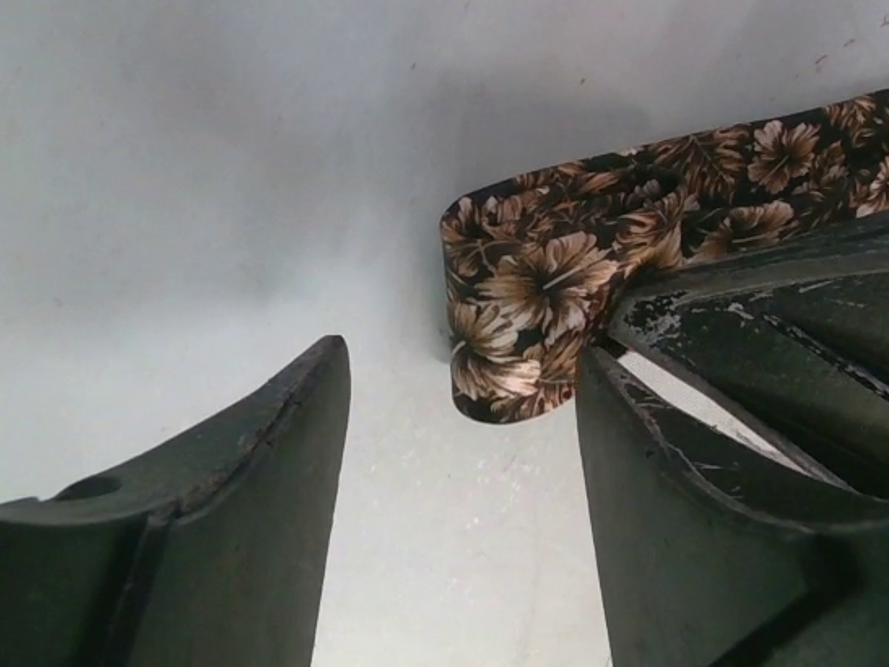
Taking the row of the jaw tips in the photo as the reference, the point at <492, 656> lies below it.
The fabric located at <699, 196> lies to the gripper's right.
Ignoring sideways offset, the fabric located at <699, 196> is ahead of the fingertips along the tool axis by 0.060 m.
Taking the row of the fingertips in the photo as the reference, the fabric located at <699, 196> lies above it.
